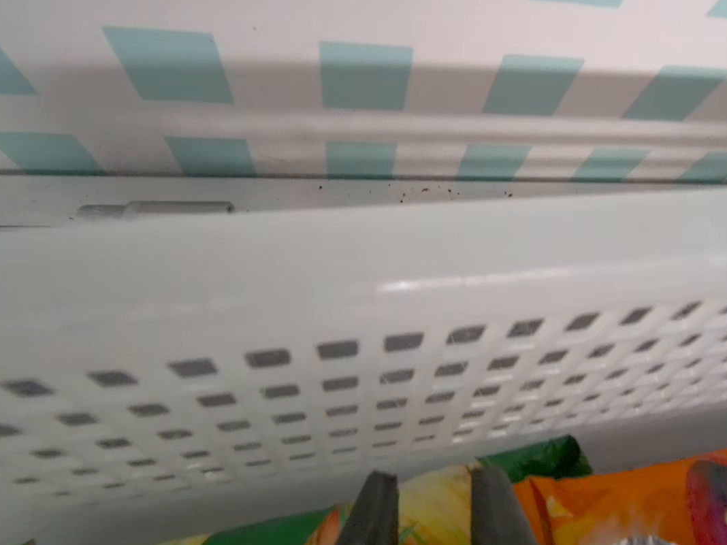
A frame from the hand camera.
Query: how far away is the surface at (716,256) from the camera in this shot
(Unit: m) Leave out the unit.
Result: 0.067
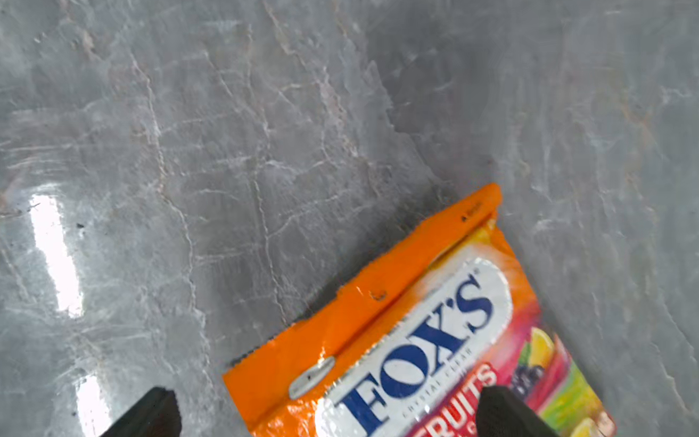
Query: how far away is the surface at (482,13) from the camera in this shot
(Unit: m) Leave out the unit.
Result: 0.167
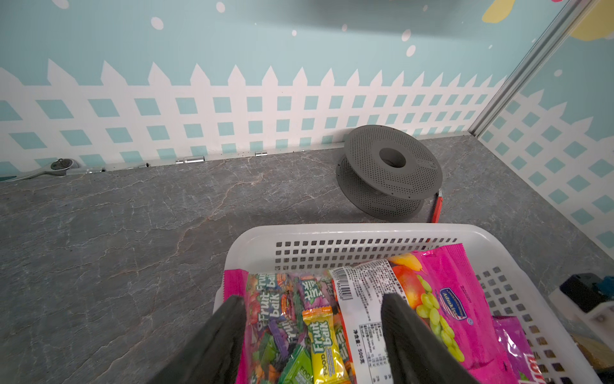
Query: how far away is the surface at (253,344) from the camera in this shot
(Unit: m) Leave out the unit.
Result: 0.167
